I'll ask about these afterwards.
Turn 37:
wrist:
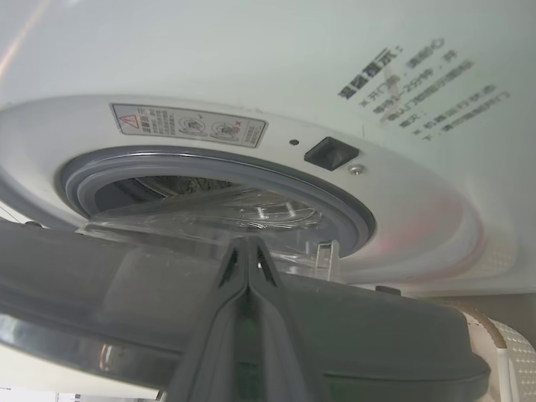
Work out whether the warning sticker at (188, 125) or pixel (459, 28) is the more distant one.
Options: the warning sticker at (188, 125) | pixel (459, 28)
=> the warning sticker at (188, 125)
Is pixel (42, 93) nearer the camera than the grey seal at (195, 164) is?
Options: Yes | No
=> Yes
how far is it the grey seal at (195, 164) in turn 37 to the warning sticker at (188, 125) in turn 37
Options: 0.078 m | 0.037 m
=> 0.037 m
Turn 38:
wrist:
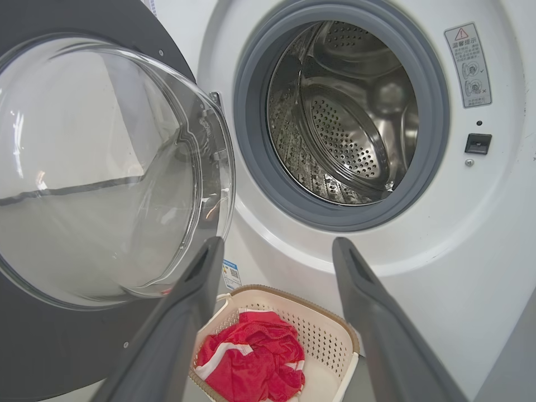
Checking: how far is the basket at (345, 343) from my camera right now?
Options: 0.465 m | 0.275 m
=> 0.465 m
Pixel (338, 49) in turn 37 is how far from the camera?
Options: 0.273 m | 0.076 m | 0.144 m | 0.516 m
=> 0.076 m
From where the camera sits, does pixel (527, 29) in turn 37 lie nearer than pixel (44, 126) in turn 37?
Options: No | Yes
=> Yes
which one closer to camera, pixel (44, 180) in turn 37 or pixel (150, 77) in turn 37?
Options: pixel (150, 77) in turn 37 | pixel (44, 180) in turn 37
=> pixel (150, 77) in turn 37
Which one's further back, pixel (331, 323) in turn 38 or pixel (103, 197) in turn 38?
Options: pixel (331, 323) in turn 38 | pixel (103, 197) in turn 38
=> pixel (331, 323) in turn 38
